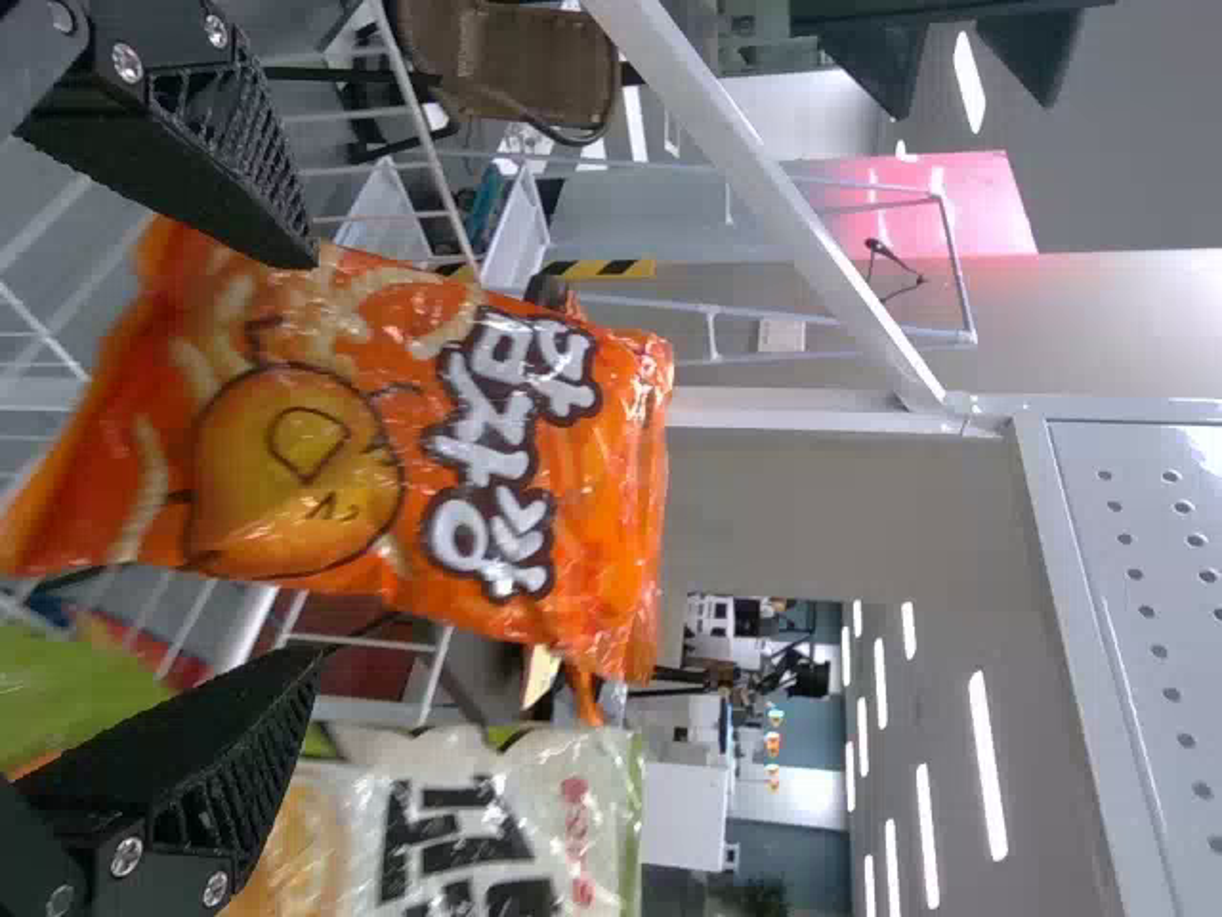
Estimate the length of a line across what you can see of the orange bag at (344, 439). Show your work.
True size ≈ 22.3 cm
Edges: (88, 395), (662, 494)
Size in pixels = √((662 - 88)² + (494 - 395)²) = 582 px
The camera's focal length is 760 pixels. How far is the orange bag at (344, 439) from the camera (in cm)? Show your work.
Distance = focal length × true size / size in pixels = 760 × 22.3 / 582 = 29.1 cm
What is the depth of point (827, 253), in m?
0.30
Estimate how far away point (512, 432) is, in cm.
29.6
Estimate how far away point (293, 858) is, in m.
0.21
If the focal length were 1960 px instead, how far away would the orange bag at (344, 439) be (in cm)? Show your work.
Distance = focal length × true size / size in pixels = 1960 × 22.3 / 582 = 75.1 cm
